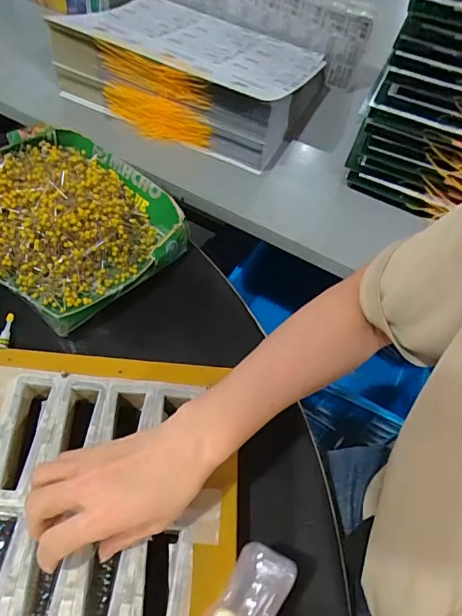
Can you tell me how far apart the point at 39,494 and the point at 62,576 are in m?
0.07

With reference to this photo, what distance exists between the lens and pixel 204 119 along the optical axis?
651 millimetres

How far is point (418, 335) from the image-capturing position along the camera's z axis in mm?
334

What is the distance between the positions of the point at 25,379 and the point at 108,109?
18.81 inches

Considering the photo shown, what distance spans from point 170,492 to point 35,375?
184 mm

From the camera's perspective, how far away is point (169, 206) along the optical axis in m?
0.56

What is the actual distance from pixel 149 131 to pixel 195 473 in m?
0.56

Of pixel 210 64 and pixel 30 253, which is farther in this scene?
pixel 210 64

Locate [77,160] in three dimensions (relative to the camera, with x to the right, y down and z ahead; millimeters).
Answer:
(-198, -188, 585)

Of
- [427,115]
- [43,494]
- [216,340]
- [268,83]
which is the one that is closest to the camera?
[43,494]

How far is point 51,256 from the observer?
506mm

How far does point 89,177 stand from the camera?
0.55 m

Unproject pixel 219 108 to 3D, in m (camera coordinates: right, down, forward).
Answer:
(-0.017, -0.269, 0.634)

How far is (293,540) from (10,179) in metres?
0.51

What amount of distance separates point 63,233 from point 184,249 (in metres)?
0.14

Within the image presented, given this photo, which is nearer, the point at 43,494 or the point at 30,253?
the point at 43,494

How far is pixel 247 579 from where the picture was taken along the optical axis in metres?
0.30

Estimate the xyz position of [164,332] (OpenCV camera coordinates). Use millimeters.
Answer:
(-75, 29, 501)

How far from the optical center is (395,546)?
289 mm

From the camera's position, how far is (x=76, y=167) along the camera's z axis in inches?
22.48

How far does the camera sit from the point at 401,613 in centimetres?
27.8

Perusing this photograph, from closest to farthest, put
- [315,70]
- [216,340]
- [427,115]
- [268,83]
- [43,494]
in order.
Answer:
[43,494]
[216,340]
[427,115]
[268,83]
[315,70]

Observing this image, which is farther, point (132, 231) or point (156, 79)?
point (156, 79)
